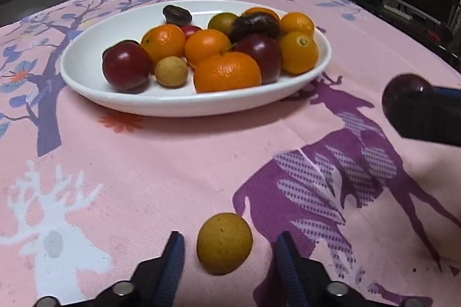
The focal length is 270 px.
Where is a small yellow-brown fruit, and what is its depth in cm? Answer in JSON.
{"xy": [225, 244], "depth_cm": 10.9}
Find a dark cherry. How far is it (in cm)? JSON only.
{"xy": [403, 87], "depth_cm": 8.0}
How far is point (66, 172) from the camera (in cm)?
14.7
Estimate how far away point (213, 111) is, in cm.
15.9
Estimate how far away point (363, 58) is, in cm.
27.0
